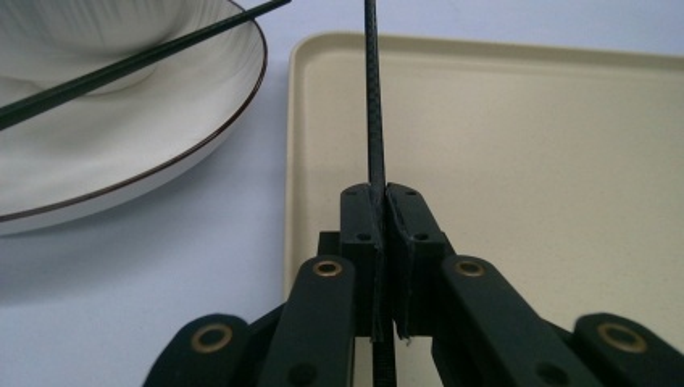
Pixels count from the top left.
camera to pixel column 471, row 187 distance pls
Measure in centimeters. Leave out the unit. 16.1
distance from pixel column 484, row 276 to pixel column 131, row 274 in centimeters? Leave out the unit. 11.3
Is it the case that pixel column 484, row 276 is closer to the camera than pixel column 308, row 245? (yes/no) yes
